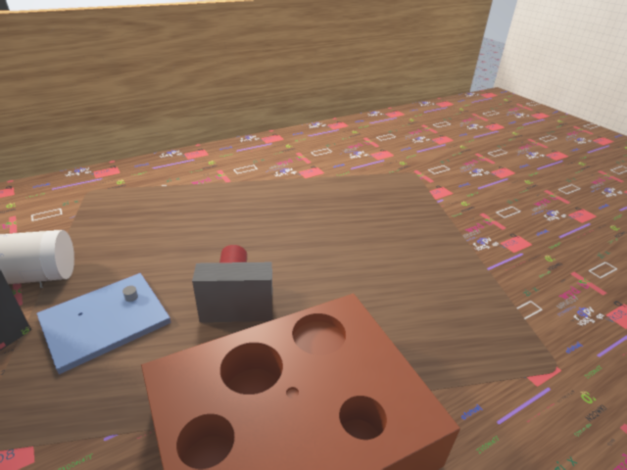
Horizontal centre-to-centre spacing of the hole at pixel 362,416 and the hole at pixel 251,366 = 0.096 meters
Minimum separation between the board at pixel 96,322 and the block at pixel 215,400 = 0.081 meters
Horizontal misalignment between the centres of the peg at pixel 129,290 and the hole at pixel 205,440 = 0.222 meters
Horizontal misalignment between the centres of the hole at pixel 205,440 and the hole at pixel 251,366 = 0.066 meters
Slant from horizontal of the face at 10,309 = 90°
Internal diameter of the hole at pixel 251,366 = 0.051 meters
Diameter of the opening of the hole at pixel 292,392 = 0.010 meters
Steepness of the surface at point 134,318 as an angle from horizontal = 0°
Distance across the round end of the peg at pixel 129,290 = 0.014 meters
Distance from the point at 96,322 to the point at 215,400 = 0.194 meters
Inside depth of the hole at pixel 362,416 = 0.034 meters
